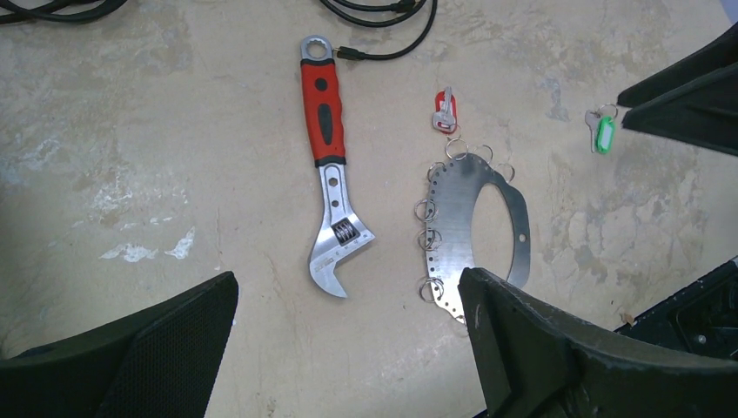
(1) Camera's-eye view: which sideways move, right or left, would risk hitting the green tag at (606, 131)?
Solution: right
(2) Would tapping the green tag at (606, 131) from the right move it closer to the middle of the image?
Solution: yes
